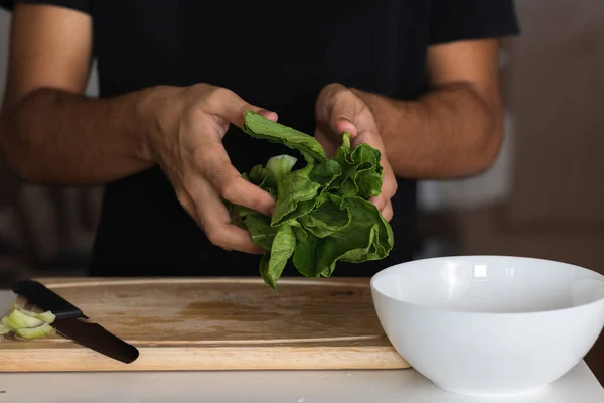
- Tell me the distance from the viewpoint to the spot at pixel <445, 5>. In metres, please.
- About 1.82 m
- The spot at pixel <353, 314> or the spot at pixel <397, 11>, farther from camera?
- The spot at pixel <397, 11>
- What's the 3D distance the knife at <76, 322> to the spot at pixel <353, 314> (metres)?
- About 0.30 m
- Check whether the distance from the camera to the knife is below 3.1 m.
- Yes
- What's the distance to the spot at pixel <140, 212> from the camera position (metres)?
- About 1.77 m
